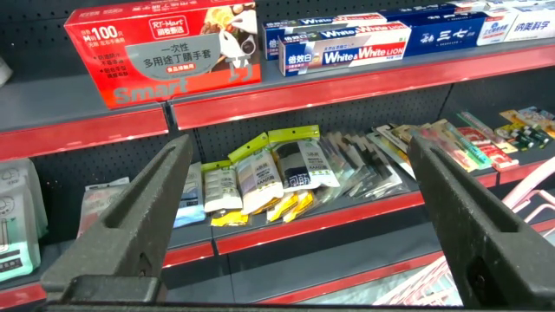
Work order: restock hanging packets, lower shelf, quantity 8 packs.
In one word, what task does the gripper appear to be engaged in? Picking
Estimate how far from the lens the spot at <295, 282> is. Report lengths in centimetres. 101.0 centimeters.
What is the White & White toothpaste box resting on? The upper shelf.
How far back from the lens is the spot at <89, 52>, in centimetres? 37.0 centimeters.
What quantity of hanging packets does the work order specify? 8 packs.
Guess how far the spot at <32, 47> is from the lens. Report lengths in centimetres. 59.1 centimeters.
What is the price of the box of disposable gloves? The photo cannot show that.
distance camera the red box at <160, 48>
Report lengths in centimetres. 39.0 centimeters.
